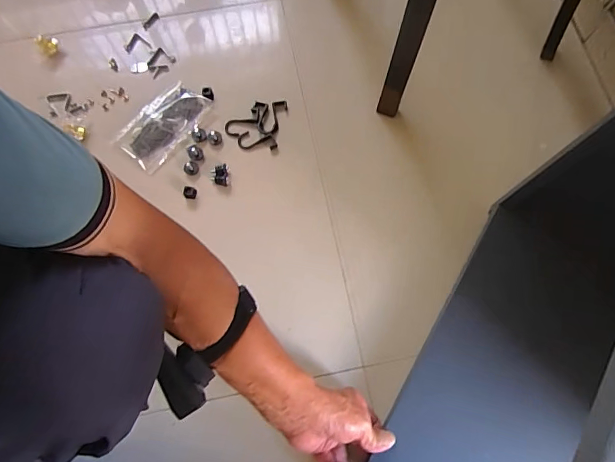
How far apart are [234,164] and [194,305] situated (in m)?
0.288

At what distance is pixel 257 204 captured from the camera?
1.916 feet

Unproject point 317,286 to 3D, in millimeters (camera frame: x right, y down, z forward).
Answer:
(14, 76, 550)

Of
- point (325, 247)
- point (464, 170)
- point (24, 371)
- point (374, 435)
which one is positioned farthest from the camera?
point (464, 170)

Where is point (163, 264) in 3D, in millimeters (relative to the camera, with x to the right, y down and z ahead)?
(-121, 28, 342)

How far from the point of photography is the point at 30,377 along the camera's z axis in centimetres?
24.8

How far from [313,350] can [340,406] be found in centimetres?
10.8

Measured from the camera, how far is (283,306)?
0.539 metres

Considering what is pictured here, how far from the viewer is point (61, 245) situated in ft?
0.907

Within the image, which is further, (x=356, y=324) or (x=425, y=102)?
(x=425, y=102)

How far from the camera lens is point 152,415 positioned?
0.501 meters

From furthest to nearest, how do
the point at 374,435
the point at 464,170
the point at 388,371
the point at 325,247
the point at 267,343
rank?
the point at 464,170
the point at 325,247
the point at 388,371
the point at 374,435
the point at 267,343

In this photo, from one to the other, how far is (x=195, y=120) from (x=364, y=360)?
0.416m

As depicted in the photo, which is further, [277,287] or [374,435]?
[277,287]

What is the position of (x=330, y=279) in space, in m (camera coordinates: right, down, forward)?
(0.031, 0.066, 0.552)

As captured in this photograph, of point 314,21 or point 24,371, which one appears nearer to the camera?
point 24,371

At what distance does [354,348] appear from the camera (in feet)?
1.697

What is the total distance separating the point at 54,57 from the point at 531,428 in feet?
2.783

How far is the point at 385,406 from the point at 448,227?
29.8 centimetres

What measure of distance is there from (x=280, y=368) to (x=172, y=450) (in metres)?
0.216

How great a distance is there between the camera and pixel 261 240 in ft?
1.870

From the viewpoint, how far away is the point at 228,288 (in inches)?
14.81

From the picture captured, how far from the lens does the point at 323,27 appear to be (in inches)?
28.23
